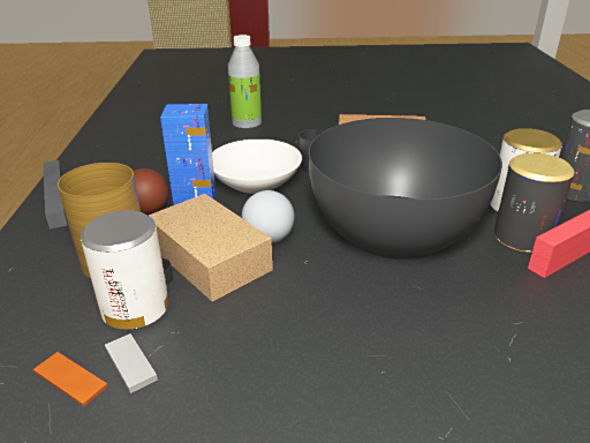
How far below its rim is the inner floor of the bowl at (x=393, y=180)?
approx. 10.6 cm
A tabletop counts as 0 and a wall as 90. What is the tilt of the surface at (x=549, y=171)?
approx. 1 degree
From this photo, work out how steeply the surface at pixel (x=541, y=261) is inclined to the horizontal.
approx. 90 degrees
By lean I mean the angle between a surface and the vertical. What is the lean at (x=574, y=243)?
approx. 0 degrees
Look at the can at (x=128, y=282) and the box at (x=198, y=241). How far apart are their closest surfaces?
approx. 3.4 cm
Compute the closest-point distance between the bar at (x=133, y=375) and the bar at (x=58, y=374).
approx. 1.4 cm
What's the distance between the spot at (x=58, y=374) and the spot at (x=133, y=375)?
approx. 7.5 cm
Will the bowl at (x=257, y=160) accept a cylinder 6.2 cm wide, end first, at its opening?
yes
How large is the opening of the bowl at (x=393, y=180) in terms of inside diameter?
approx. 23.5 cm
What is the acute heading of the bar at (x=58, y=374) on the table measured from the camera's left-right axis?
approx. 33 degrees
